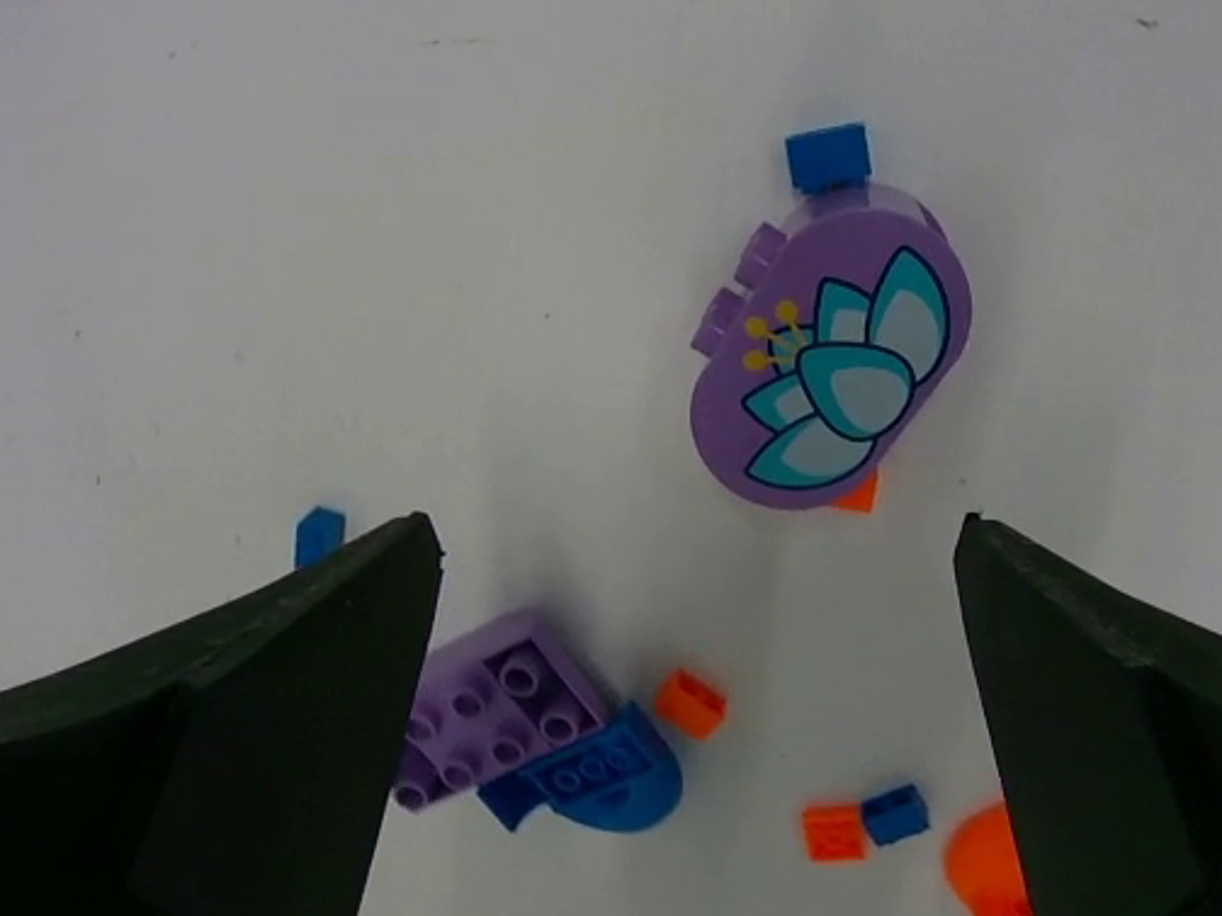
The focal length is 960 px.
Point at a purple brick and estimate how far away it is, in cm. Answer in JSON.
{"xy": [504, 696], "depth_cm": 23.1}
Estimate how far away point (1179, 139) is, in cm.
18.5
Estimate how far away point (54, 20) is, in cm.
19.7
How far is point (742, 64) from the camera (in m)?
0.19
